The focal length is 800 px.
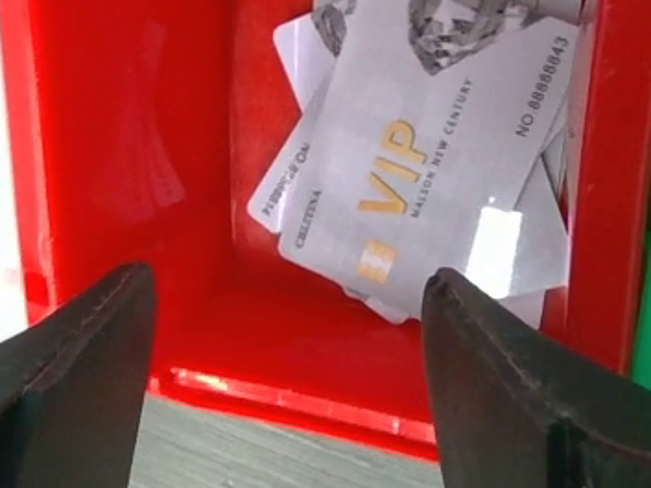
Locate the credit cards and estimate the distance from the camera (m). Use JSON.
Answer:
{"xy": [430, 129], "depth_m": 0.198}

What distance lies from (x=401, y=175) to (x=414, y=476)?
9.8 cm

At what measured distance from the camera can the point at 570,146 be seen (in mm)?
186

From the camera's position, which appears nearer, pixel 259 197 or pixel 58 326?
pixel 58 326

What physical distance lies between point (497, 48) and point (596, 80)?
0.245ft

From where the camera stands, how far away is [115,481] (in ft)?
0.397

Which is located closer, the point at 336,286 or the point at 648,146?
the point at 648,146

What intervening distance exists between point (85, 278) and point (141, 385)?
0.141 ft

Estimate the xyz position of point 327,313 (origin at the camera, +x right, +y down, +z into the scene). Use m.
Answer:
(0.000, 0.019, 0.223)

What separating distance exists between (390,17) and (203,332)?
3.77 inches

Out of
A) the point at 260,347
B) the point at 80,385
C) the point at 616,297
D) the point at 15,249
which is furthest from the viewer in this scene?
the point at 260,347

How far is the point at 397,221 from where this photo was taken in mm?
209

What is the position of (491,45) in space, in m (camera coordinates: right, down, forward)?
(0.039, -0.047, 0.187)

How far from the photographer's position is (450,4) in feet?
0.611

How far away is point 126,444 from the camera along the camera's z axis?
128 mm

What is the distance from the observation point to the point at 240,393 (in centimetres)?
20.1

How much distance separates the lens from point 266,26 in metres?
0.206

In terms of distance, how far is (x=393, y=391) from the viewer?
19.7cm
